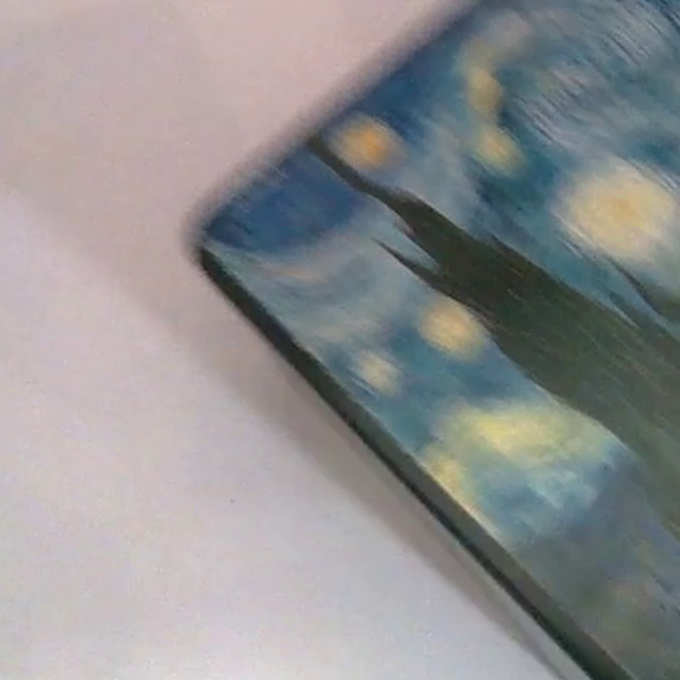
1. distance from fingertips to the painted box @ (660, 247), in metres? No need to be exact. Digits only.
0.13
